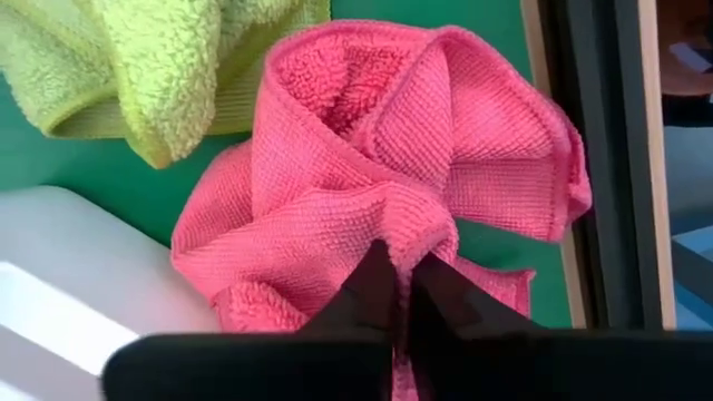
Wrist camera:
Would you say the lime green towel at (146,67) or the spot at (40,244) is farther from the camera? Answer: the spot at (40,244)
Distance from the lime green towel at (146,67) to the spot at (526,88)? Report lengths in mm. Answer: 108 millimeters
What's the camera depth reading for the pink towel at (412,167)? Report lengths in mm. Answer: 106 millimeters
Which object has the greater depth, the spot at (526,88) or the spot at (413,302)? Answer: the spot at (526,88)
